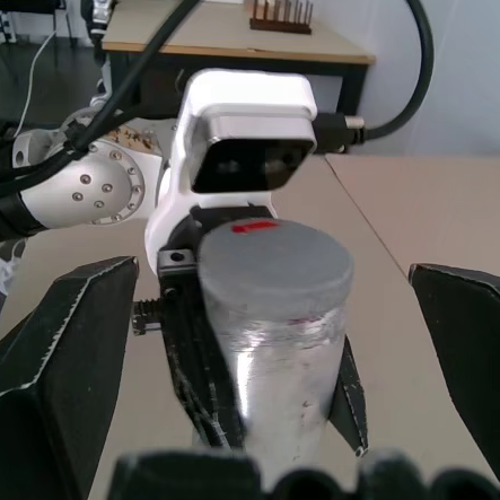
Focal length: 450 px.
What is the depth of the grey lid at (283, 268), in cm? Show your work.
Actual size ≈ 4.1 cm
Edge pixels: (199, 268), (352, 268)
Size in pixels = 352 − 199 = 153 px
Depth = focal length × actual size / size in pixels = 450 × 4.1 / 153 = 12.1 cm
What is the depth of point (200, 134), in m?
0.146
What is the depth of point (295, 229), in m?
0.145
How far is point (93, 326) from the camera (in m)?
0.074
